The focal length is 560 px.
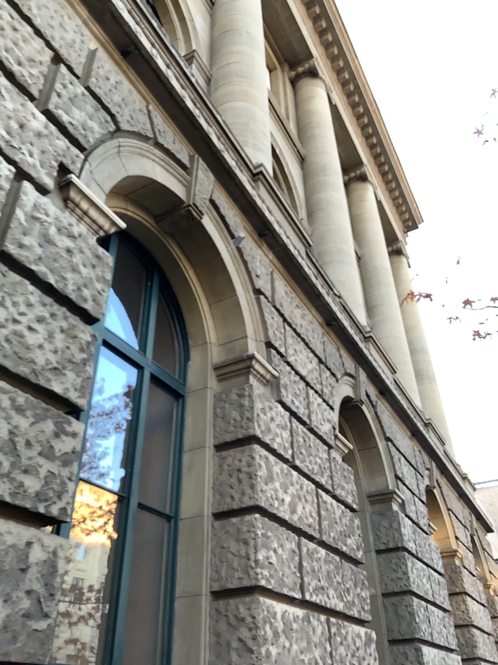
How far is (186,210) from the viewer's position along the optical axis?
4.52 m

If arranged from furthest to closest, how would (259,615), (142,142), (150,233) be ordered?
(150,233) → (142,142) → (259,615)

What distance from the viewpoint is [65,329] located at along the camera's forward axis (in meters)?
2.61

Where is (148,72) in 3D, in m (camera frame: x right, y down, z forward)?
(-0.75, -1.89, 4.16)

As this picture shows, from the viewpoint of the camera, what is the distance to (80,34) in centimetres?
361

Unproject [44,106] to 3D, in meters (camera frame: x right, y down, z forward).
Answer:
(-1.11, -1.19, 3.02)

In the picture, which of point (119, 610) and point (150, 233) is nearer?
point (119, 610)

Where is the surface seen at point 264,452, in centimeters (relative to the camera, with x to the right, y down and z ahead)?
(13, 98, 434)

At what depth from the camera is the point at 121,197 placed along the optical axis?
4117 mm

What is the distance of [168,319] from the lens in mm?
4672

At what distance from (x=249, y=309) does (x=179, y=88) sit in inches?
75.0

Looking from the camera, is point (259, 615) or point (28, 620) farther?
point (259, 615)

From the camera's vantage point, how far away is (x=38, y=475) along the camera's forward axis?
222 centimetres

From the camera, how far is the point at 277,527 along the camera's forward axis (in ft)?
13.4

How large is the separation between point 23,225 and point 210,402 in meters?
2.29

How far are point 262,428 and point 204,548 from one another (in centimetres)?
102

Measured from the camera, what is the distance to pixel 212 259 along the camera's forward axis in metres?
4.77

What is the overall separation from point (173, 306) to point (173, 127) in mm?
1463

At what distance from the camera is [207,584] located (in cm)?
365

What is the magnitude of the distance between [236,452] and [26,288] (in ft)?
7.06

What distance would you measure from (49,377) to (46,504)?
0.53 metres

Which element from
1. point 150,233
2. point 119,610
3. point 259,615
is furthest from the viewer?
point 150,233
